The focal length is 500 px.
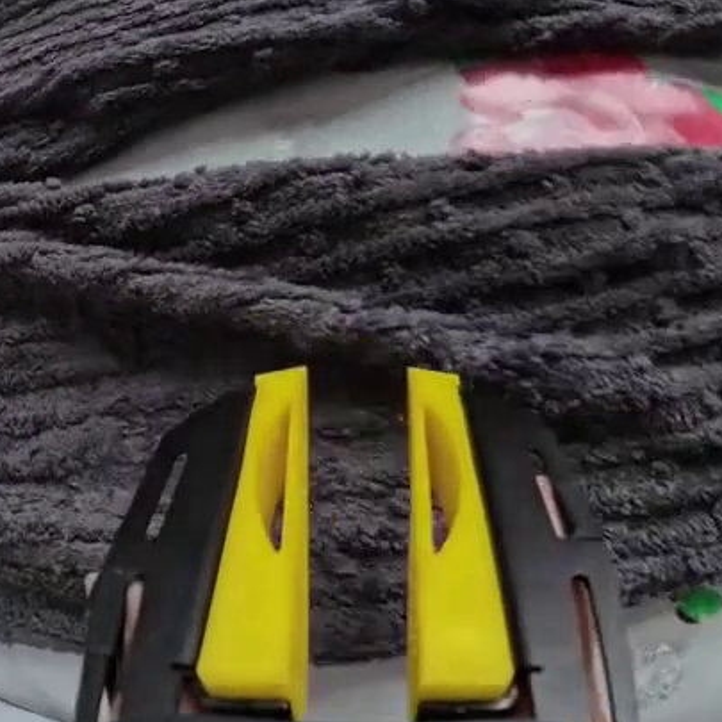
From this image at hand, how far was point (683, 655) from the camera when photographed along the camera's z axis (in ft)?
0.637

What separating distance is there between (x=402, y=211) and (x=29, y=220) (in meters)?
0.216

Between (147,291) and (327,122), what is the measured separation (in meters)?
0.150

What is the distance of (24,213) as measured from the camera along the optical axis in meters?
0.252

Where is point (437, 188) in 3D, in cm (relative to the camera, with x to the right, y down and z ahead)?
(3.7, -8.4, 23.5)

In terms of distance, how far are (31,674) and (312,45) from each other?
0.387 meters

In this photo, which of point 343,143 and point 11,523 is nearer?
point 11,523

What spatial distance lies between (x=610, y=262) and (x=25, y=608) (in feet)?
1.100

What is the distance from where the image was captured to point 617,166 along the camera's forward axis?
0.766ft

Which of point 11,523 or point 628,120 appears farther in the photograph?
point 628,120

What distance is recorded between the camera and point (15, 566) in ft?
0.635

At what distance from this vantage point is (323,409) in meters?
0.229

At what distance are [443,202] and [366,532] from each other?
0.156 metres

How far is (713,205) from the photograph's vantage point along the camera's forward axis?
0.231 metres

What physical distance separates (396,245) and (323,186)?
4.6cm

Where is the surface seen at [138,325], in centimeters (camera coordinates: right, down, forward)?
(-11.2, -1.9, 23.7)

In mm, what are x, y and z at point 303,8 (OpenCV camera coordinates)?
(-36, -239, 292)

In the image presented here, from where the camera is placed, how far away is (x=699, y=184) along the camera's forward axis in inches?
9.08

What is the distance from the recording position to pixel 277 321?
0.217 meters

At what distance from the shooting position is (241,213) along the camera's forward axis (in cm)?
23.7
